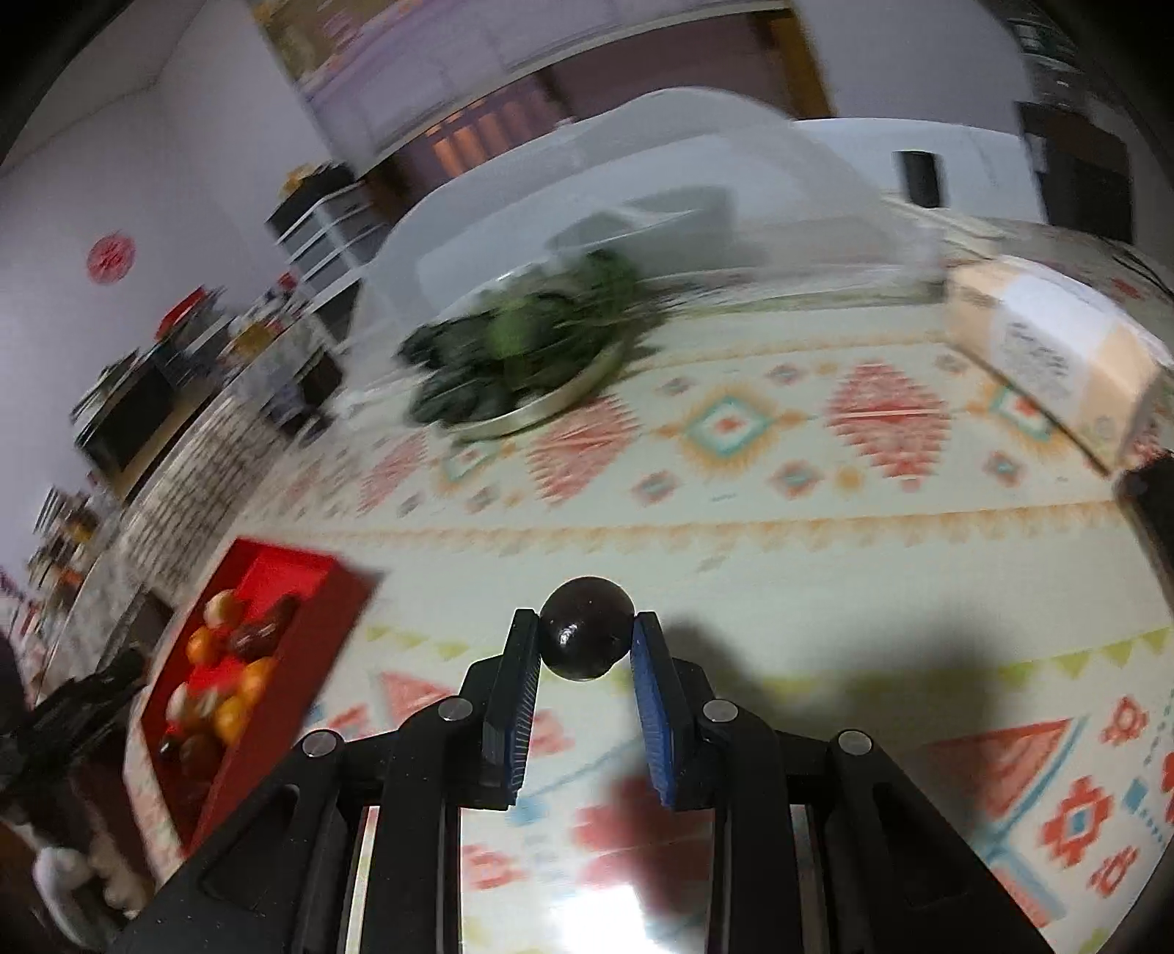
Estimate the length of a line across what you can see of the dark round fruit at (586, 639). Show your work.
True size ≈ 2.9 cm
Edges: (586, 577), (586, 680)
Apparent size = 680 - 577 = 103 px
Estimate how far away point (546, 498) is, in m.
0.26
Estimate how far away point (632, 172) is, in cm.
33.0
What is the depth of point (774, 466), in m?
0.20
